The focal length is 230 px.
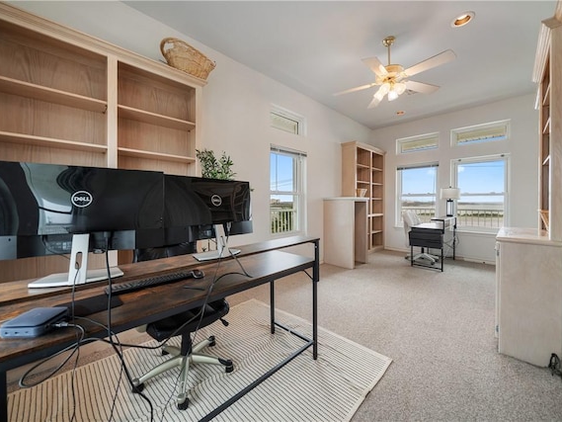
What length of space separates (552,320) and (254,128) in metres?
3.47

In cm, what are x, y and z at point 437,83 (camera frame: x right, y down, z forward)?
(243, -199, 363)

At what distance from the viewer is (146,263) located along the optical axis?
145 cm

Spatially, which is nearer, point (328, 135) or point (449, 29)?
point (449, 29)

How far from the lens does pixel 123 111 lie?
6.71ft

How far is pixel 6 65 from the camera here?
5.54 ft

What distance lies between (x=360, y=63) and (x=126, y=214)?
3.37m

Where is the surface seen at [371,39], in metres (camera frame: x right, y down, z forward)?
(1.03, -1.95, 2.63)

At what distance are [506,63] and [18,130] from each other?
5.34 meters

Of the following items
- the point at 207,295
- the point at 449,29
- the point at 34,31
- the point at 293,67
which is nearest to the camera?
the point at 207,295

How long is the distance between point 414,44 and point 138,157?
10.9 ft

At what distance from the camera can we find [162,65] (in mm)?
2139

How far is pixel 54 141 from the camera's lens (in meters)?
1.74

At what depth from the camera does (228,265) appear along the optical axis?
5.31 feet

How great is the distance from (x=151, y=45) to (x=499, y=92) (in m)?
5.31

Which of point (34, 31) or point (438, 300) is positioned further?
point (438, 300)

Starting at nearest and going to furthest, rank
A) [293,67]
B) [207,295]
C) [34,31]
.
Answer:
[207,295] < [34,31] < [293,67]

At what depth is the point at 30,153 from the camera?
71.2 inches

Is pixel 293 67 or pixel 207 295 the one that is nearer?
pixel 207 295

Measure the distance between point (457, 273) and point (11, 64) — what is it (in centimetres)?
579

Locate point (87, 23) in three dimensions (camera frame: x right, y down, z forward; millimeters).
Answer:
(-1716, -1662, 2046)

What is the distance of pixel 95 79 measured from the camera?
202cm

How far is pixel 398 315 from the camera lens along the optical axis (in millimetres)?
2435
